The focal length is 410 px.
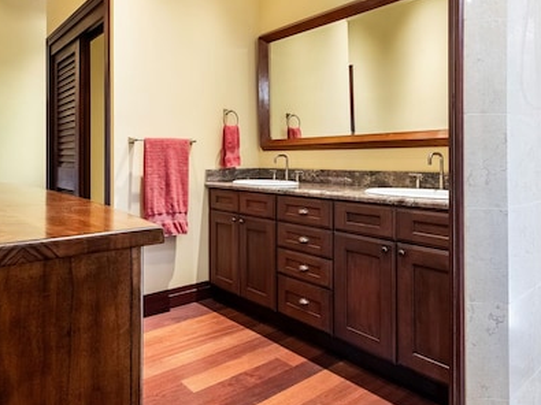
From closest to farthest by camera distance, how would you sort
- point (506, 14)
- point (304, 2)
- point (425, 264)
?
point (506, 14) → point (425, 264) → point (304, 2)

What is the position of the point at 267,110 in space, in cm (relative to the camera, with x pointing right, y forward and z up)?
(-3, 332, 77)

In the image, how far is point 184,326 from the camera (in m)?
2.66

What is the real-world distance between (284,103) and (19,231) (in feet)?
9.00

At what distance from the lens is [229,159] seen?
10.4 feet

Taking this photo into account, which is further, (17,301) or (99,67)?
(99,67)

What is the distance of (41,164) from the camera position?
207 inches

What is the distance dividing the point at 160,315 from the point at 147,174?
38.1 inches

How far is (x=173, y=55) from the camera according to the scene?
2830 millimetres

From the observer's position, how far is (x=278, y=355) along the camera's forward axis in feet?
7.52

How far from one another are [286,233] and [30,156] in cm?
425

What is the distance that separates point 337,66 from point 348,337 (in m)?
1.78

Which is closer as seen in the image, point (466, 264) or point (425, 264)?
point (466, 264)

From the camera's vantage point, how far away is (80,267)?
63 cm

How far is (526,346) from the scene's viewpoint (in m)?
1.43

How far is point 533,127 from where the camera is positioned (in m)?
1.40

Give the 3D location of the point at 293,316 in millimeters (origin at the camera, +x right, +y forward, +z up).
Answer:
(133, 2457, -661)

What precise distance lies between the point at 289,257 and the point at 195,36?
177cm

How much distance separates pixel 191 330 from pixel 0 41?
458 centimetres

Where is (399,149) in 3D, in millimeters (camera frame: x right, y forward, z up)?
(775, 2462, 325)

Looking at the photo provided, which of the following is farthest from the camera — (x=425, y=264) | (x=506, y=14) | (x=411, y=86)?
(x=411, y=86)

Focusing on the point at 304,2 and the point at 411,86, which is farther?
the point at 304,2

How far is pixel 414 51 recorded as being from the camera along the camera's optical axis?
94.5 inches
